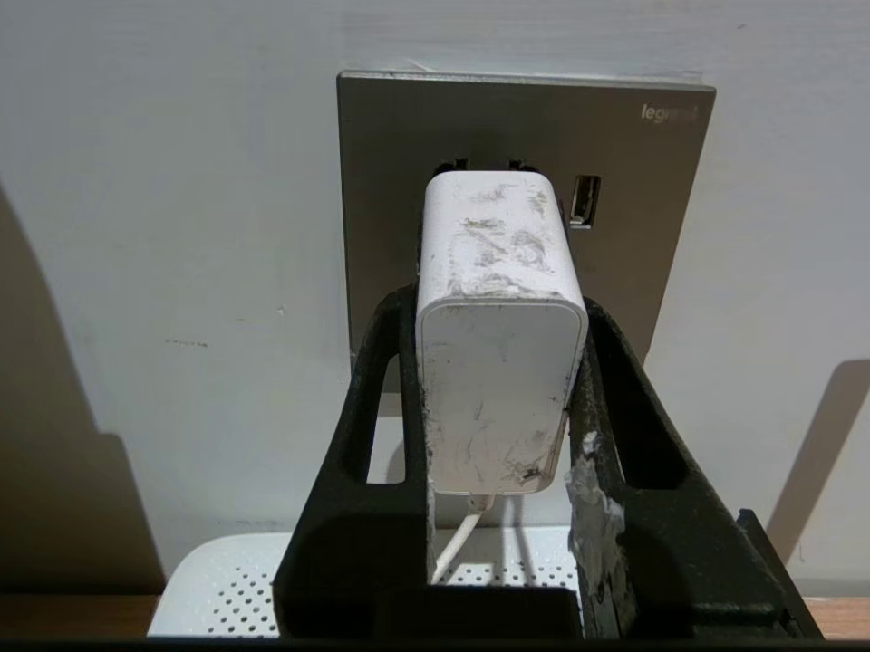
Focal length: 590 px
A person stands across from the camera looking straight at it. To that person, is the router on the right or left side of the wall socket?
Answer:
right
If you covered the right half of this photo with your hand, would most of the wall socket still be visible?
Answer:
no
If I poke the right side of the adapter, as seen in the image, does it move closer to the router?
Answer:
yes
After turning the picture upside down, would the adapter end up nearer the top edge than the wall socket?
Answer:
yes
If pixel size alone were used to judge real size, would that method overestimate or underestimate the wall socket relative to the adapter?
Answer:
underestimate
